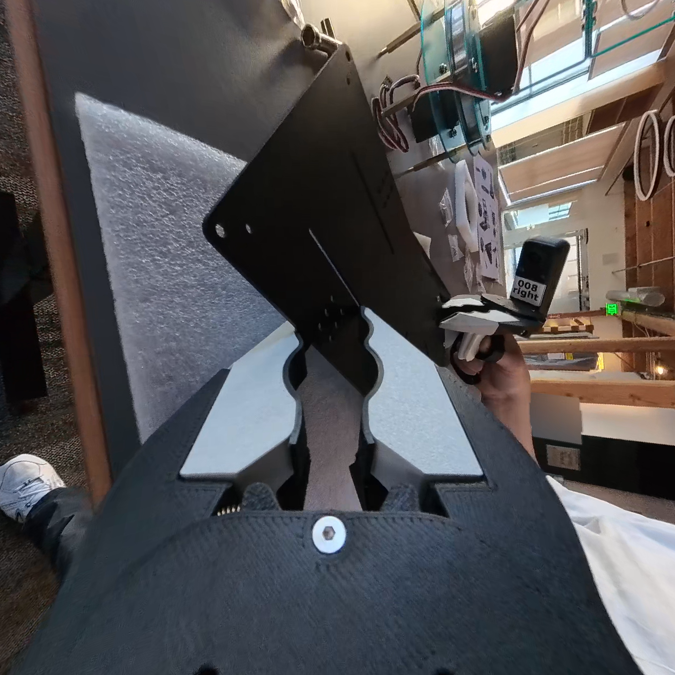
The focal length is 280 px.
[request] Tell which is farther away: pixel (366, 189) or pixel (137, 394).
[reply] Pixel (366, 189), I'd say.
[request] How far is pixel (182, 477) away from pixel (257, 212)?
[reply] ~0.086 meters
[request] Say how far pixel (137, 394) is from pixel (550, 290).
[reply] About 0.407 meters, straight-line.
